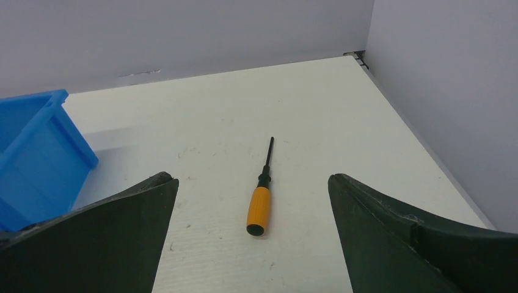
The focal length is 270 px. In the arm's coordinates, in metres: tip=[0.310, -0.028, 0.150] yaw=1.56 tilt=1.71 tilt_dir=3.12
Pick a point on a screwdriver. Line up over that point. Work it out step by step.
Screwdriver: at (259, 201)
Spot straight below the gripper: (270, 282)
Offset right in the picture ≈ -0.007 m
Offset up in the picture ≈ 0.078 m
Picture right, in the arm's axes = (cos(yaw), sin(yaw)) = (cos(1.56), sin(1.56)) = (0.011, 1.000)
Picture up, in the arm's axes = (-sin(yaw), cos(yaw)) = (-1.000, 0.011)
Move = offset right · picture right + offset up · picture up = -0.007 · (0.011, 1.000) + 0.078 · (-1.000, 0.011) = (-0.078, -0.006) m
Goal = tip + move = (0.310, -0.028) + (-0.078, -0.006) = (0.232, -0.034) m
Distance to move = √((-0.078)² + (-0.006)²) = 0.078 m
Lined up before moving (within 0.02 m)? 0.078 ≥ 0.02, so no
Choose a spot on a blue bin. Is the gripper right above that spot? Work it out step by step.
Blue bin: at (49, 160)
Spot straight below the gripper: (270, 282)
Offset right in the picture ≈ -0.252 m
Offset up in the picture ≈ 0.120 m
Picture right, in the arm's axes = (cos(yaw), sin(yaw)) = (cos(1.56), sin(1.56)) = (0.011, 1.000)
Picture up, in the arm's axes = (-sin(yaw), cos(yaw)) = (-1.000, 0.011)
Move = offset right · picture right + offset up · picture up = -0.252 · (0.011, 1.000) + 0.120 · (-1.000, 0.011) = (-0.123, -0.251) m
Goal = tip + move = (0.310, -0.028) + (-0.123, -0.251) = (0.187, -0.279) m
Distance to move = √((-0.123)² + (-0.251)²) = 0.280 m
Lined up (within 0.02 m)? 0.280 ≥ 0.02, so no
